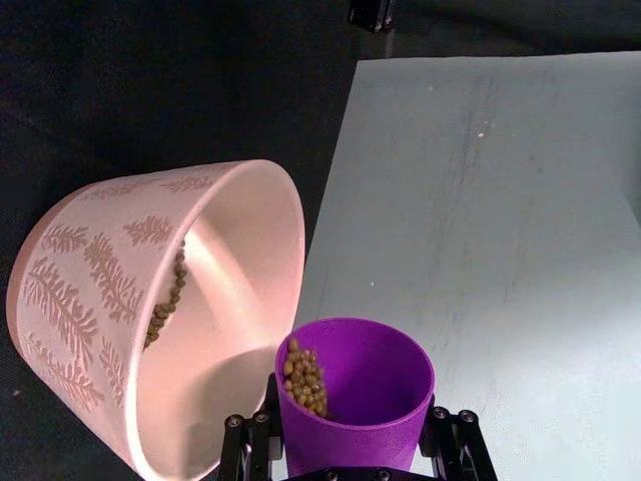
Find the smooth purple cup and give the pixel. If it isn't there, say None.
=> (351, 410)
